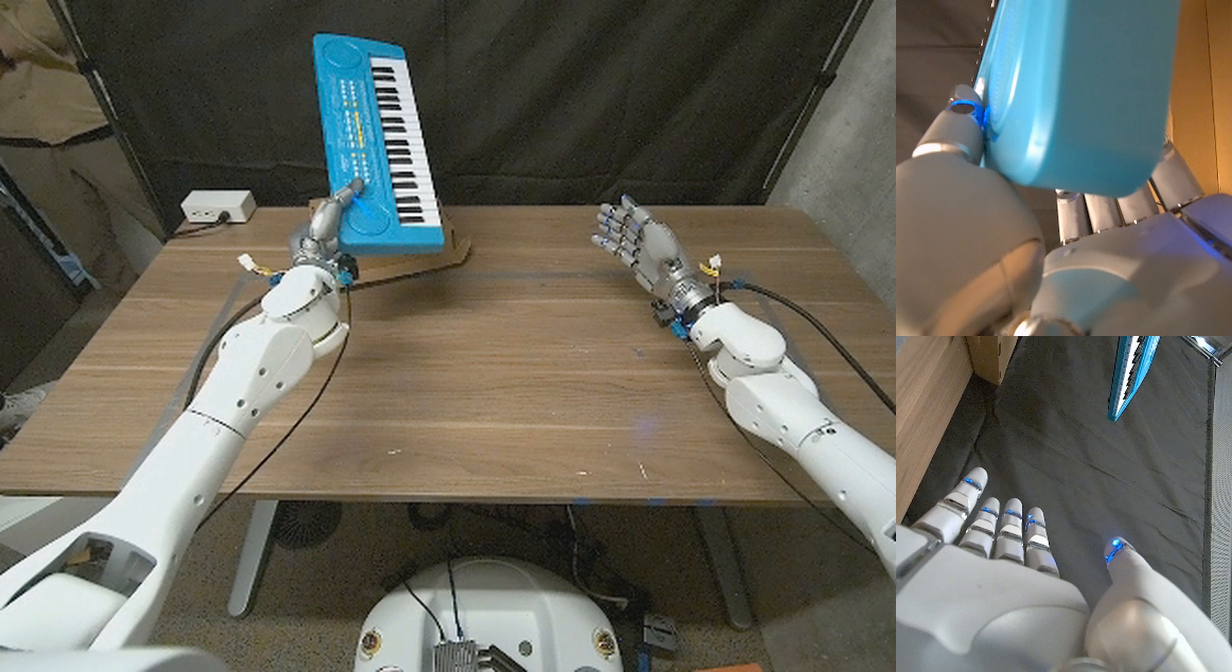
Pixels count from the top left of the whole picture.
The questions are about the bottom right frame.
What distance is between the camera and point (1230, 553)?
1.490 m

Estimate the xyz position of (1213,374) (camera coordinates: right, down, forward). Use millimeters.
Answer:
(663, -533, 1075)

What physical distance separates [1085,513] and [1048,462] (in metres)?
0.159

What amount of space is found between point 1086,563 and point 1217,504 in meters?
1.470

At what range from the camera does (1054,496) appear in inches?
23.63

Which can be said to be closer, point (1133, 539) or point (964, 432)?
point (964, 432)

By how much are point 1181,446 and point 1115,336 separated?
0.436 metres

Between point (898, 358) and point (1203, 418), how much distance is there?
3.422ft

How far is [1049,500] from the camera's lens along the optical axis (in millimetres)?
591

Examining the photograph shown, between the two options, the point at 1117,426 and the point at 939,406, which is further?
the point at 1117,426

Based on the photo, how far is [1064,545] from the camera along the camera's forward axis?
582 mm

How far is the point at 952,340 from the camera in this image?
36.4cm

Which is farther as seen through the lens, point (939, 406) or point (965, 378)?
point (965, 378)

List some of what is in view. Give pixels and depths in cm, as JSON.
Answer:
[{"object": "keyboard", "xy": [1135, 359], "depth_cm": 39.3}, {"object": "box", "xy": [990, 336], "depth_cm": 38.2}]

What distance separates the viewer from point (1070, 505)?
2.012ft

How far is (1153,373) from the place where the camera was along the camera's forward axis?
891mm

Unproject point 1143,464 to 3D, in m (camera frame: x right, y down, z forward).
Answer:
(0.251, -0.116, 0.760)

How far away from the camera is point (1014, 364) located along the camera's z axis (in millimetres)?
644
